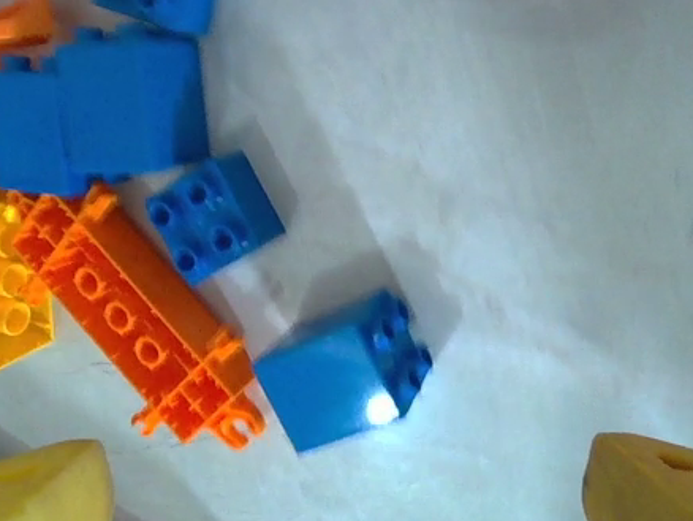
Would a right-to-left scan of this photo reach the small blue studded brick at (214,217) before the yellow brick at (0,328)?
yes

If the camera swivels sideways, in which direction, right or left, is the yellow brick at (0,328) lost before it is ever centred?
right

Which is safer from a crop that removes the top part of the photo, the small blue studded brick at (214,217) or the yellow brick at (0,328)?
the yellow brick

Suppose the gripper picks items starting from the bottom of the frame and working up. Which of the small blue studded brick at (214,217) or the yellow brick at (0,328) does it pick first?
the yellow brick

